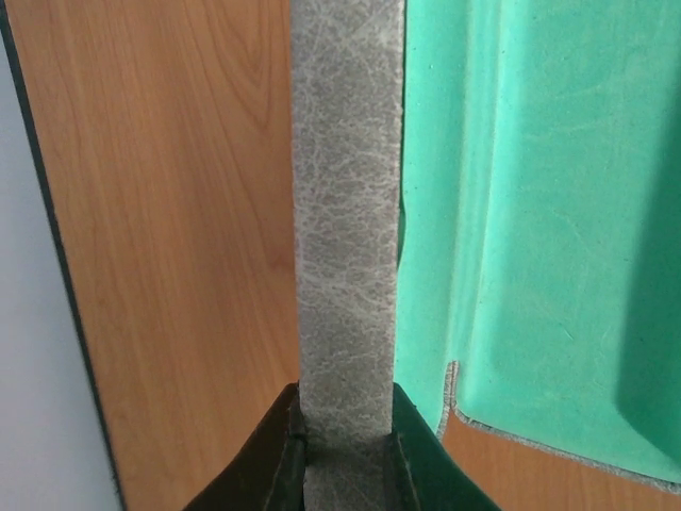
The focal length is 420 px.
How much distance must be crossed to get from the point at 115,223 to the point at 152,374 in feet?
0.41

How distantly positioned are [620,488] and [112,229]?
14.89 inches

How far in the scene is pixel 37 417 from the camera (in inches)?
13.57

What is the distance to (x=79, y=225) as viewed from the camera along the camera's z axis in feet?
1.08

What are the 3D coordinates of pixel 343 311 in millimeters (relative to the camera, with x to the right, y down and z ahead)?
(1, 9, 65)

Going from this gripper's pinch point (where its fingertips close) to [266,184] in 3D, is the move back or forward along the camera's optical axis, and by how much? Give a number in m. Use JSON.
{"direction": "forward", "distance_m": 0.174}

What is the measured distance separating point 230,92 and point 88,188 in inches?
5.69

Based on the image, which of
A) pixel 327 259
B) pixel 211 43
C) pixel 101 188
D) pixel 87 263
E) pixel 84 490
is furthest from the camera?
pixel 84 490

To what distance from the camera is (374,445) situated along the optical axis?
0.07 meters

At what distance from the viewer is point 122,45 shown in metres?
0.28

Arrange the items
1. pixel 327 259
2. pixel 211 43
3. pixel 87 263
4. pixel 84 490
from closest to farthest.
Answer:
pixel 327 259, pixel 211 43, pixel 87 263, pixel 84 490

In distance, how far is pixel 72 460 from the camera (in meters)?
0.37

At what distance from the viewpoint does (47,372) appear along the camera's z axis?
13.95 inches

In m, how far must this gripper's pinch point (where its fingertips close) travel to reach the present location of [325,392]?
0.03

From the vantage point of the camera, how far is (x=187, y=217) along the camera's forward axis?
29.4 centimetres

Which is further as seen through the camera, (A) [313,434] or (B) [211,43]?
(B) [211,43]

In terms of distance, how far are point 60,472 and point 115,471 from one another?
46 mm

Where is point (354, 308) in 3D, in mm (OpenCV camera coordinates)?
(3, 8, 65)

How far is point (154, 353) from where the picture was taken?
331mm

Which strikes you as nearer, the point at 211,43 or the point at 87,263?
the point at 211,43

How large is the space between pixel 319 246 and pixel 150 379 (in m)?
0.33

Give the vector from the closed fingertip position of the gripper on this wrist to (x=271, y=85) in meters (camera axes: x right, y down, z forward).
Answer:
(-0.041, -0.140, 0.159)

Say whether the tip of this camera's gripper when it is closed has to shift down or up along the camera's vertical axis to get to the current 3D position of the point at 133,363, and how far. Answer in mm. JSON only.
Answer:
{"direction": "down", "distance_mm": 53}

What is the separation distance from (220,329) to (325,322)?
0.26 metres

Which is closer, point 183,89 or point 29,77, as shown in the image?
point 183,89

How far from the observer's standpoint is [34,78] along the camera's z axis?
31.3 cm

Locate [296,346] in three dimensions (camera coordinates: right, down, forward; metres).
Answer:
(-0.028, 0.062, 0.287)
